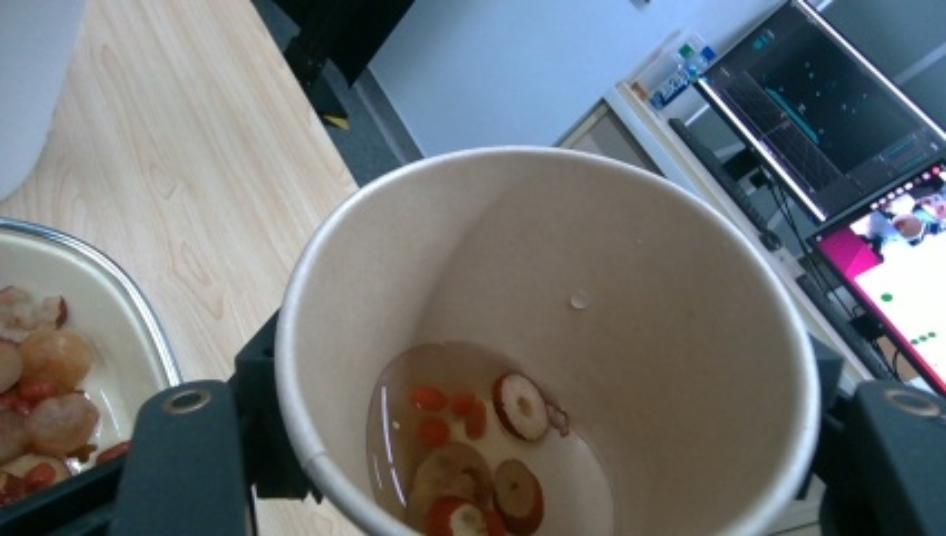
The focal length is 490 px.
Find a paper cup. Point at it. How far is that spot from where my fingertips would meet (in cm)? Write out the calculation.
Where the fingertips would meet: at (510, 296), depth ≈ 11.2 cm
Paper cup: at (625, 255), depth ≈ 10.2 cm
Ahead = object depth - fingertip depth = 10.2 - 11.2 = -1.0 cm
Right of the fingertips ≈ 2.4 cm
Down from the fingertips ≈ -0.9 cm
Straight-line distance = √(ahead² + right² + down²) = √((-1.0)² + 2.4² + (-0.9)²) = 2.8 cm
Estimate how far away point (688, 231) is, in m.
0.090
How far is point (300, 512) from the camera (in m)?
0.275
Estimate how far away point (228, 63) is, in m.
0.472
